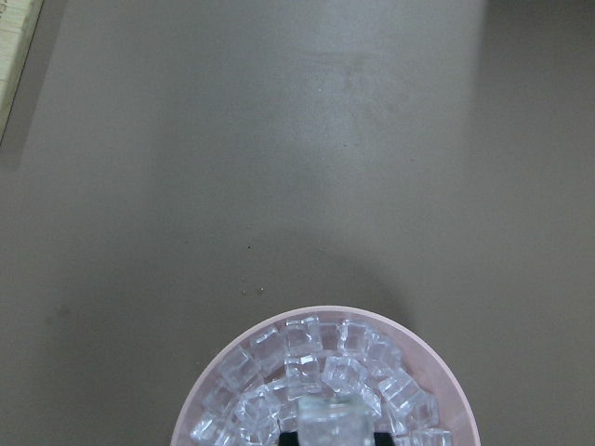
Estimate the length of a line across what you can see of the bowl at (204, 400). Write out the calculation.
Real span ≈ 16.4 cm
Edge pixels: (201, 376), (453, 376)
Apparent span = 453 - 201 = 252 px
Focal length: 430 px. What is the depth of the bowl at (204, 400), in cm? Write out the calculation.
Distance from the camera = focal length * real span / apparent span = 430 * 16.4 / 252 = 28.0 cm
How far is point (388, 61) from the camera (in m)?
0.420
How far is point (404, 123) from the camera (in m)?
0.411
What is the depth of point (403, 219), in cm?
39.7
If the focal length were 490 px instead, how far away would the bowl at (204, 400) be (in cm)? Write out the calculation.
Distance from the camera = focal length * real span / apparent span = 490 * 16.4 / 252 = 31.9 cm
